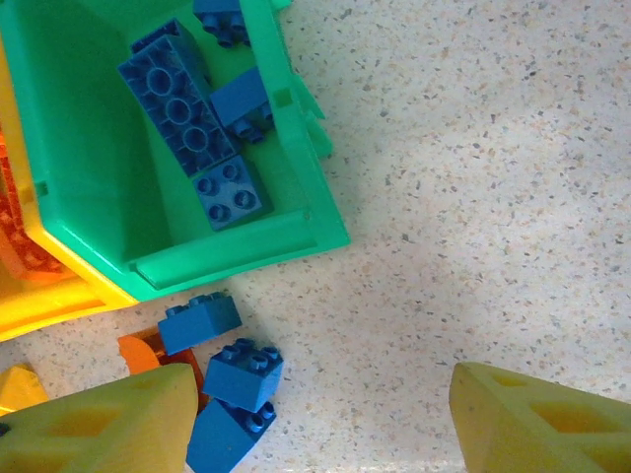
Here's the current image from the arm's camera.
Input: Relative to the blue lego at (209, 315), is a rightward gripper move in the camera view a move toward or away from it?
A. away from B. toward
Output: A
Input: The green container at (116, 199) never gets reached by a sideways scan starting at the image centre if the scan goes which way, left or right?
A. right B. left
Output: A
Input: Is more or less of the green container at (116, 199) found on the photo's right half than on its left half?
A. more B. less
Output: B
